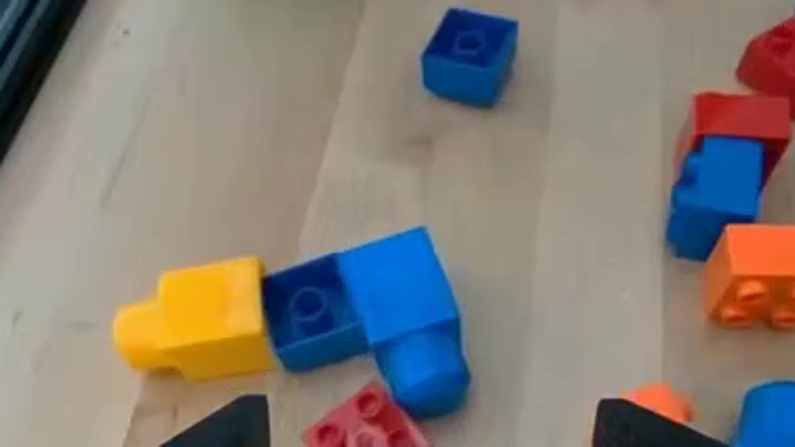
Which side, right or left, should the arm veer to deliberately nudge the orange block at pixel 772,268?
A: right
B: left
A
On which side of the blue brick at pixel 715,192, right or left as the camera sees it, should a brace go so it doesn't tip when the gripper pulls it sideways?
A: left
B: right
A
